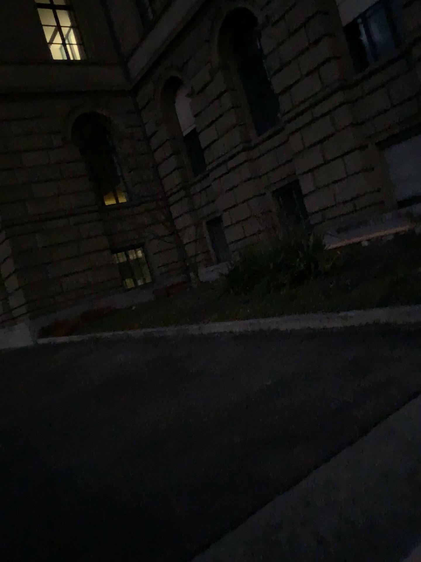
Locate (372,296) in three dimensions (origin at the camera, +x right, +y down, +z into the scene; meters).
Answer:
(1.55, 0.20, 4.41)

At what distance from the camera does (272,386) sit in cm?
314

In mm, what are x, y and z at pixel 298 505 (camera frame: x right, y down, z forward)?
(316, 818, 1654)

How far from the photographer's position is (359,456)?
1861 mm

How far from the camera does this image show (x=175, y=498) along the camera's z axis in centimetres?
196

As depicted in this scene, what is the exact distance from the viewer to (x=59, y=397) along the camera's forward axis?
15.7ft

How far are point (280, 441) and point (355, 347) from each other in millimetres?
1514

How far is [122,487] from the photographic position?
2.23 meters

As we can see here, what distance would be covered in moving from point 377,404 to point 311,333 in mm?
2122

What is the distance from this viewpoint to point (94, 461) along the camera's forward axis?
270 cm

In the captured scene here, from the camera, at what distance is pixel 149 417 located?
326 centimetres

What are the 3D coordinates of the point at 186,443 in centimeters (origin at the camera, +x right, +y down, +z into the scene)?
(-13, 93, 256)

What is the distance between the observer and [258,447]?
222 centimetres

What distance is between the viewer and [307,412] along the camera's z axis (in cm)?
249

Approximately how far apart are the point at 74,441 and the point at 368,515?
2.27 m
